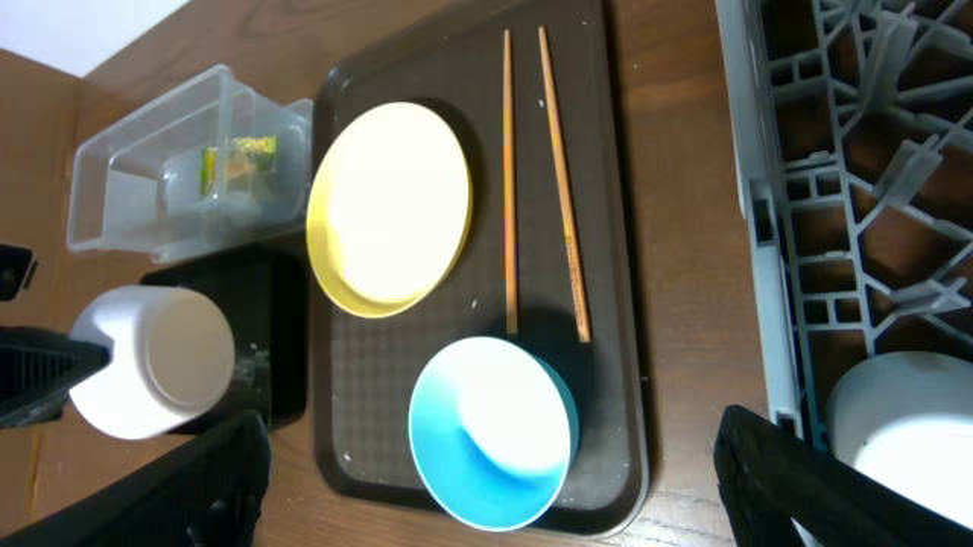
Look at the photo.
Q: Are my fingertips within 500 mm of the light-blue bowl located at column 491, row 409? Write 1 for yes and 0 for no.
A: 1
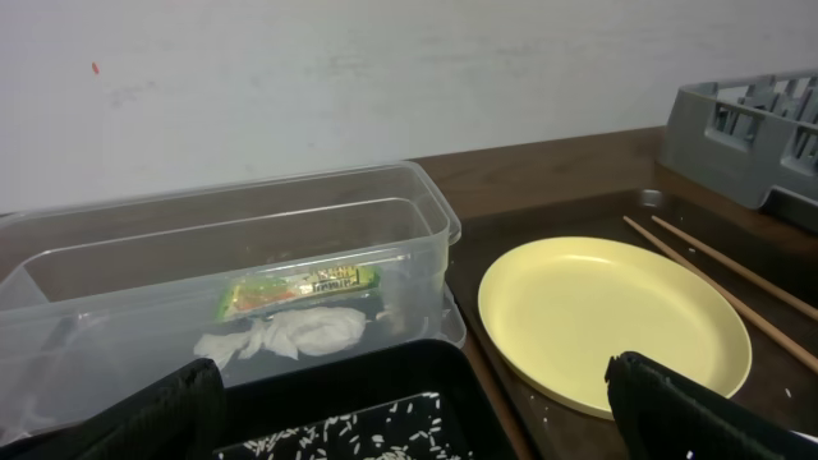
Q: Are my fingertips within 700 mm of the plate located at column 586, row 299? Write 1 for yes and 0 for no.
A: 1
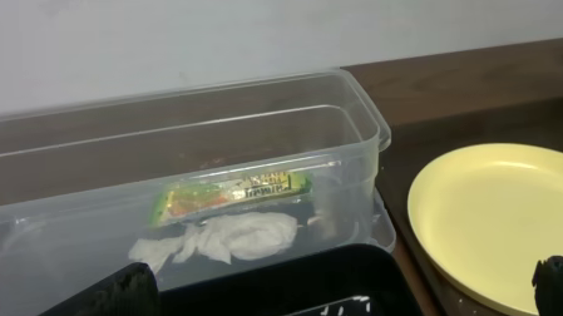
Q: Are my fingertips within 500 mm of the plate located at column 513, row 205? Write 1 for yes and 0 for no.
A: 1
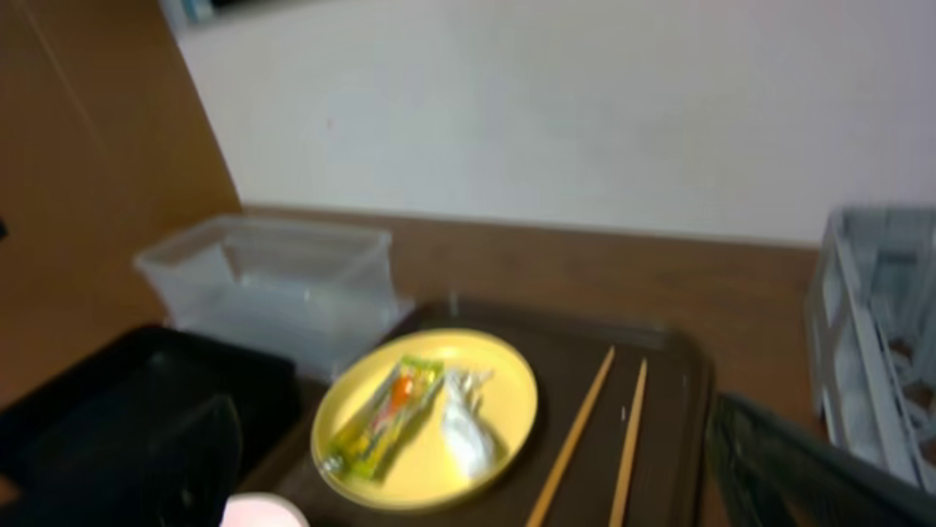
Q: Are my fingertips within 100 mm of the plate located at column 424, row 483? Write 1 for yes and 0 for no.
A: 0
